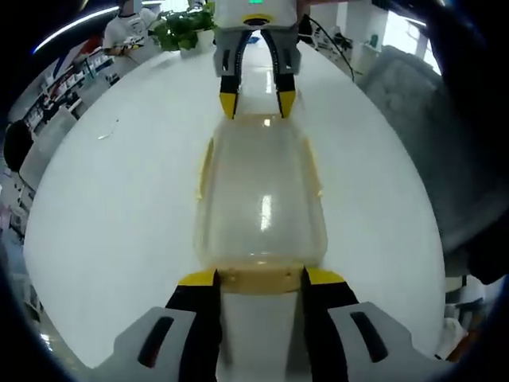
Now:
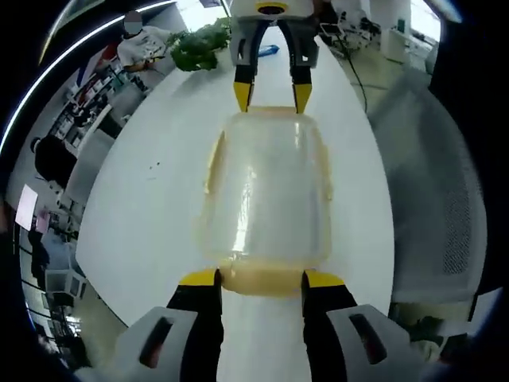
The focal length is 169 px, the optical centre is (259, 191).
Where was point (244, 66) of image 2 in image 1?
moved
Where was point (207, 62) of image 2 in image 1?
[188, 40]
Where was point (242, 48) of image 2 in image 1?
moved
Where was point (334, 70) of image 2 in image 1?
[316, 55]
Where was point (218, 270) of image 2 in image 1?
on the gripper
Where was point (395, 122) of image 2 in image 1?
[385, 85]
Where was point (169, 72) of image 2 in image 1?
[144, 62]
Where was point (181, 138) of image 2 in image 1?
[151, 96]
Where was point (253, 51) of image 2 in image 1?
moved
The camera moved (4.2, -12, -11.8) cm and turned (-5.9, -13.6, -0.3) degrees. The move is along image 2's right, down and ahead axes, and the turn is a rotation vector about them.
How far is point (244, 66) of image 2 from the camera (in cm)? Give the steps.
In image 1: it moved, so can't triangulate
Depth by eye ≈ 16.0 cm
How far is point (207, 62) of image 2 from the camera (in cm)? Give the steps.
In image 1: (188, 40)
Lens distortion: too large to triangulate
Depth by eye ≈ 57.1 cm
